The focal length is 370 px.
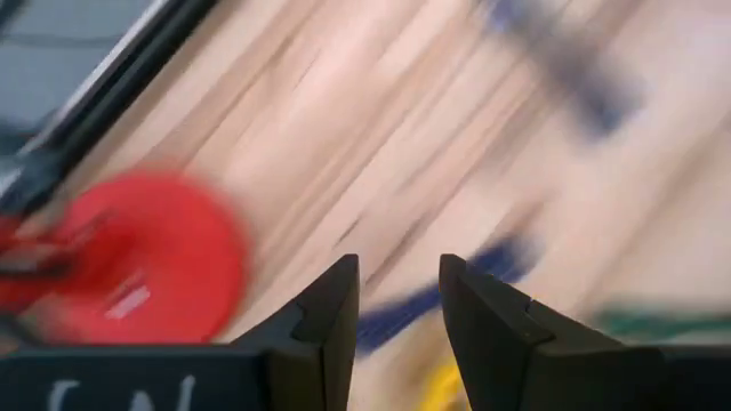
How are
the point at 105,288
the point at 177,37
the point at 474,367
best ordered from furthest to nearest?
the point at 177,37, the point at 105,288, the point at 474,367

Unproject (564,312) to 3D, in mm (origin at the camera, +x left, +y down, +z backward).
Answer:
(-159, 84, -297)

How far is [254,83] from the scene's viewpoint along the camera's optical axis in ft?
0.982

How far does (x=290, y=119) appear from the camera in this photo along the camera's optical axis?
29.9 centimetres

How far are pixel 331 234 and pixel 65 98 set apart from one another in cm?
23.8

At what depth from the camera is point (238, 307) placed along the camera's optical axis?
283mm

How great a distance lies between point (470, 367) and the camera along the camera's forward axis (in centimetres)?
8.4

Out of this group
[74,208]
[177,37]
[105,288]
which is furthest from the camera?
[177,37]

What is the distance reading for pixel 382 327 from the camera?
285mm

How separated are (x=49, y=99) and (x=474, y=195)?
0.349 m

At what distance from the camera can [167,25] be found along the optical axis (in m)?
0.288

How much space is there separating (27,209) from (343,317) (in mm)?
331

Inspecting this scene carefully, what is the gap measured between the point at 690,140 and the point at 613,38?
0.107m

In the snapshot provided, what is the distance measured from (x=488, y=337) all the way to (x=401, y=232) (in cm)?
22.3

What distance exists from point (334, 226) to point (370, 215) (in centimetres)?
3.1

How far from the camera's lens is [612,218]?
30.2 cm

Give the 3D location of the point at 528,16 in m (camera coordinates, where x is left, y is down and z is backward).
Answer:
(-0.134, -0.161, -0.307)

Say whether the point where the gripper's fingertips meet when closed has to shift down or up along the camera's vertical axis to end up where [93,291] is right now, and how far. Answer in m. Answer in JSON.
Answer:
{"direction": "down", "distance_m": 0.033}

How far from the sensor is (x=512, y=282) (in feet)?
0.971

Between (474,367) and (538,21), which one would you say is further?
(538,21)

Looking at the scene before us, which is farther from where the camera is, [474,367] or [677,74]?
[677,74]

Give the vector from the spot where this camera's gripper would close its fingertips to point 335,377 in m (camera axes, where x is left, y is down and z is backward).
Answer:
(0.016, 0.013, 0.040)

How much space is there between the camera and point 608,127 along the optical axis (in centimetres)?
30.5

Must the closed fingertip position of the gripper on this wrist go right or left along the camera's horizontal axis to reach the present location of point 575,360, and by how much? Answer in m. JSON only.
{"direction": "right", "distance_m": 0.017}

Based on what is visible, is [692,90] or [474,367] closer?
[474,367]

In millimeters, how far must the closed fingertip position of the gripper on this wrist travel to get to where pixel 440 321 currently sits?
204

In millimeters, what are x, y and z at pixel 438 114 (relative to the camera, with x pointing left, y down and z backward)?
(-57, -77, -302)
